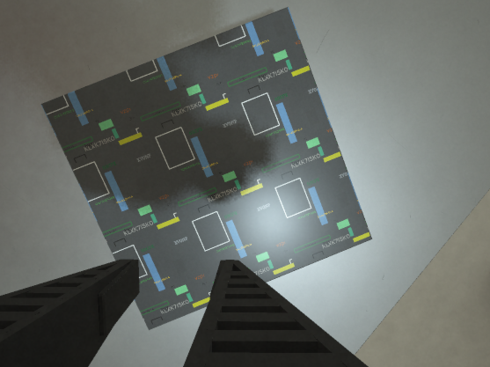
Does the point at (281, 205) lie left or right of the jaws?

right

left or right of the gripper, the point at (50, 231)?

left

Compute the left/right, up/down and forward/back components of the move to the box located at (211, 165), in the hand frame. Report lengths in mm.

1 mm to the right, 34 mm up, 72 mm forward

